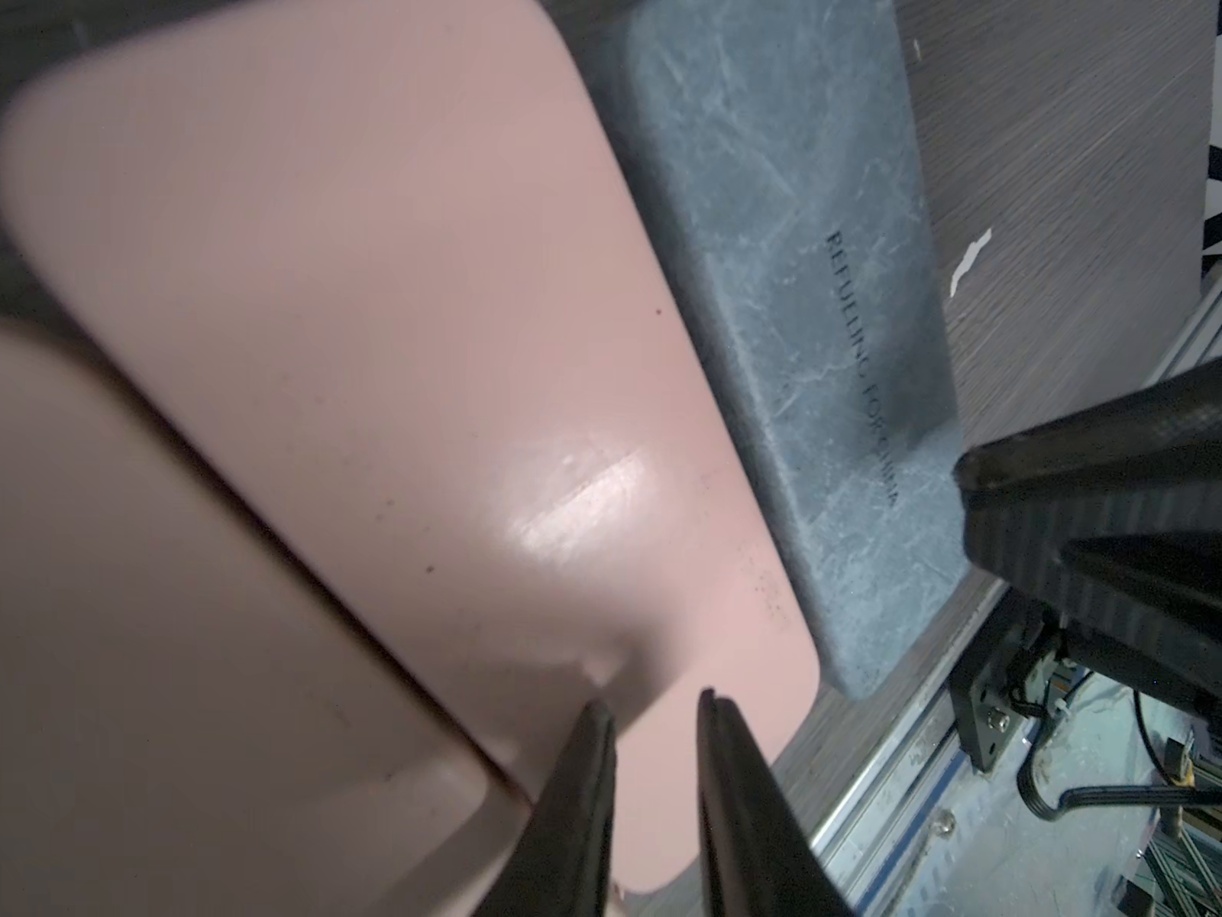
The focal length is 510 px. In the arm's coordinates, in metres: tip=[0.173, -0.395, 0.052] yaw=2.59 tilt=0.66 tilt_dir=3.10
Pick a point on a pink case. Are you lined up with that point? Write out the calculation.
Pink case: at (313, 199)
Going straight down, the gripper lands at: (640, 721)
Offset right in the image ~ -0.045 m
Offset up in the image ~ 0.081 m
Image right, in the arm's axes = (cos(yaw), sin(yaw)) = (cos(2.59), sin(2.59)) = (-0.852, 0.524)
Image up, in the arm's axes = (-sin(yaw), cos(yaw)) = (-0.524, -0.852)
Move = offset right * image right + offset up * image up = -0.045 * (-0.852, 0.524) + 0.081 * (-0.524, -0.852) = (-0.004, -0.093) m
Goal = tip + move = (0.173, -0.395) + (-0.004, -0.093) = (0.169, -0.488) m
Length of the move = sqrt((-0.004)**2 + (-0.093)**2) = 0.093 m
Lined up (within 0.02 m)? 0.093 >= 0.02, so no
